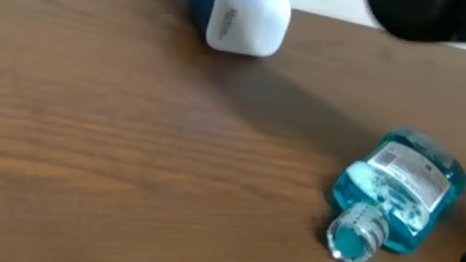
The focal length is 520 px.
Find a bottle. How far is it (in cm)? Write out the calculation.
Pixel: (402, 185)
Opposite edges: (352, 166), (424, 237)
Size in the image = √((424 - 352)² + (237 - 166)²) = 101 px
Real size ≈ 6.8 cm
Depth = focal length · real size / size in the image = 520 · 6.8 / 101 = 35.0 cm
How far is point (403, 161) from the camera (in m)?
0.387
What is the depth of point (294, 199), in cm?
38.0
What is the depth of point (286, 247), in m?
0.339
